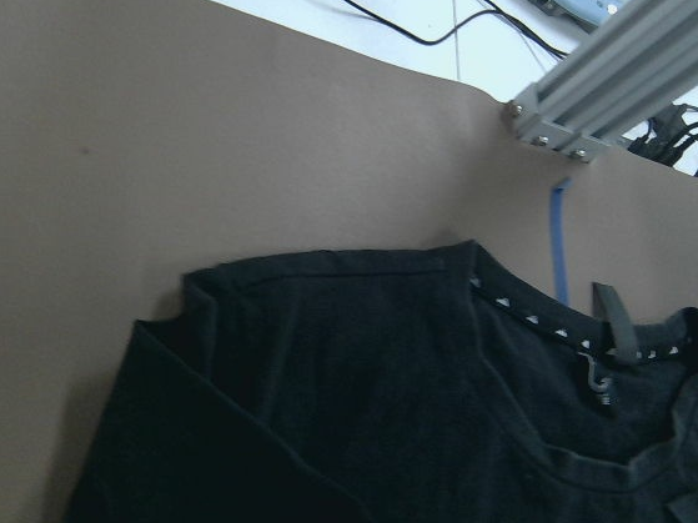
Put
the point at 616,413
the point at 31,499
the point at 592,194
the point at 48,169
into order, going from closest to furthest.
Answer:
the point at 31,499
the point at 48,169
the point at 616,413
the point at 592,194

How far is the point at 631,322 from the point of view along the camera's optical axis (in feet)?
1.236

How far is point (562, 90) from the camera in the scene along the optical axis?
352mm

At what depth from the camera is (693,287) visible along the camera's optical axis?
0.418 meters

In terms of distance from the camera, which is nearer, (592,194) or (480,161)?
(480,161)

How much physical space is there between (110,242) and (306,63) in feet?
0.522

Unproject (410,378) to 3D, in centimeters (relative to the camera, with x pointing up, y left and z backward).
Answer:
(-5.8, -3.0, -28.6)

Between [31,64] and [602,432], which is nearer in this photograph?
[31,64]

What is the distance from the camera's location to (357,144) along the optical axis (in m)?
0.332

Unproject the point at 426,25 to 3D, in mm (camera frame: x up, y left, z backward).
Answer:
(231, -76, -569)

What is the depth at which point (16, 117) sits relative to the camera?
253 mm

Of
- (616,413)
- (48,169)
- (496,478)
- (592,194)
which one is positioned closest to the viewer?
(48,169)

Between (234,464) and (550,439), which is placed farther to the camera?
(550,439)

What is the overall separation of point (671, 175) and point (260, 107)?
331mm

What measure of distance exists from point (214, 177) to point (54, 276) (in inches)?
3.43

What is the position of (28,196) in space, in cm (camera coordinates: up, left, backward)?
(2.8, 13.6, -24.3)

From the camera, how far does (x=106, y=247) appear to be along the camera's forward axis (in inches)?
9.85

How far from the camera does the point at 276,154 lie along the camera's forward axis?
306mm

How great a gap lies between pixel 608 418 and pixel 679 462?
0.182 feet

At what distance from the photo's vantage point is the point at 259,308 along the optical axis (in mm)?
263

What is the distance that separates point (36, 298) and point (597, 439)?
0.289 metres

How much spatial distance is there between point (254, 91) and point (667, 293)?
1.004 ft

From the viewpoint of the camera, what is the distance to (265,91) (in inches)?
12.51
